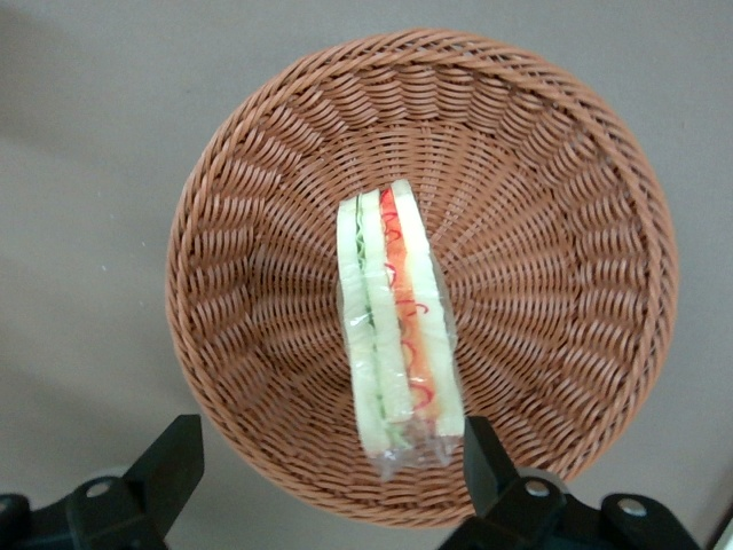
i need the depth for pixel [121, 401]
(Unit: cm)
33.9 cm.
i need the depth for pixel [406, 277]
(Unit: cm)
22.6 cm.
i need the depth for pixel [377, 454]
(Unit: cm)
19.1 cm.
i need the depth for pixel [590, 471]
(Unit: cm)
32.6 cm.
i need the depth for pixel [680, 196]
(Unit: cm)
28.7 cm.
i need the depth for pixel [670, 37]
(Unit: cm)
27.1 cm.
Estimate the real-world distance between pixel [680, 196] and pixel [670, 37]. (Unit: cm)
9.7 cm.
